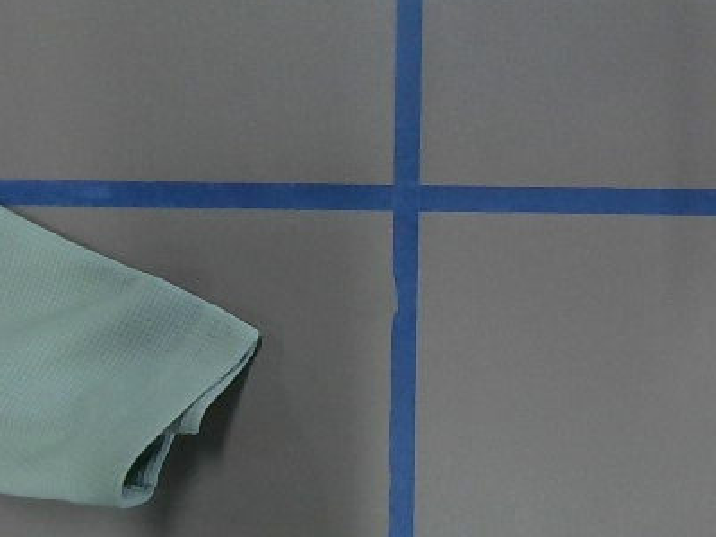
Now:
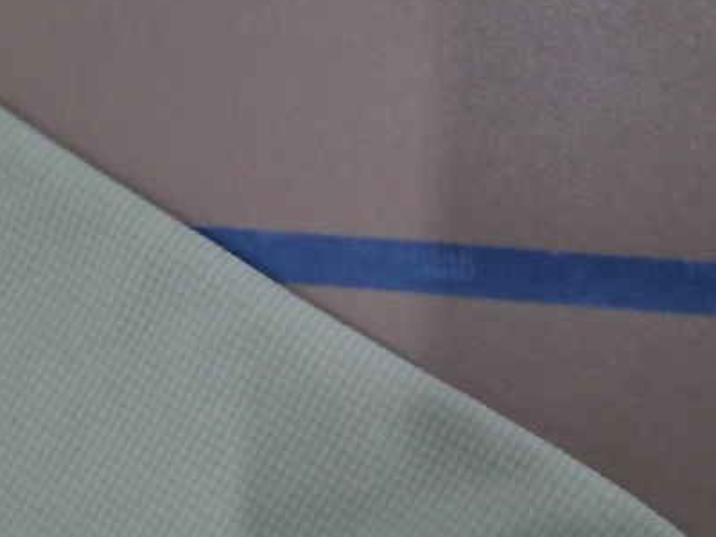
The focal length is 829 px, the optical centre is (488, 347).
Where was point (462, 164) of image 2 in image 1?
[97, 140]
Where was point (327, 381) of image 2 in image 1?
[37, 250]
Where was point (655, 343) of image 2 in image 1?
[197, 223]
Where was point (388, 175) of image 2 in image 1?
[61, 147]
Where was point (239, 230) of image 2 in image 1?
out of view
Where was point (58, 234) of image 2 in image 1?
out of view
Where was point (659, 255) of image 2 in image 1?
[195, 180]
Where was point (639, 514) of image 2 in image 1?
[188, 301]
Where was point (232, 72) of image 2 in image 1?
out of view
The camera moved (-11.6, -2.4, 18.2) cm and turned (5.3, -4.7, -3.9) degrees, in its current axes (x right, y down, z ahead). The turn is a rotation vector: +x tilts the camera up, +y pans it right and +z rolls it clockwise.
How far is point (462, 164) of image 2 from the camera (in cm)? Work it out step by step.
Same point in image 1: (97, 140)
Lens distortion: small
Corrected for the turn = (97, 140) rotated by (-5.3, 4.7, 3.9) degrees = (195, 203)
Parallax in x = 195 − 462 = -267 px
Pixels from centre = 195 − 488 = -293 px
Depth = (focal length × move right − pixels from centre × move ahead) / parallax = (829 × (-11.6) − (-293) × 18.2) / (-267) = (-9616.4 − (-5332.6)) / (-267) = -4283.8 / (-267) = 16.0 cm
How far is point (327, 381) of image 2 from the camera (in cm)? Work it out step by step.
Same point in image 1: (37, 250)
Lens distortion: small
Corrected for the turn = (37, 250) rotated by (-5.3, 4.7, 3.9) degrees = (129, 303)
Parallax in x = 129 − 327 = -198 px
Pixels from centre = 129 − 488 = -359 px
Depth = (focal length × move right − pixels from centre × move ahead) / parallax = (829 × (-11.6) − (-359) × 18.2) / (-198) = (-9616.4 − (-6533.8)) / (-198) = -3082.6 / (-198) = 15.6 cm
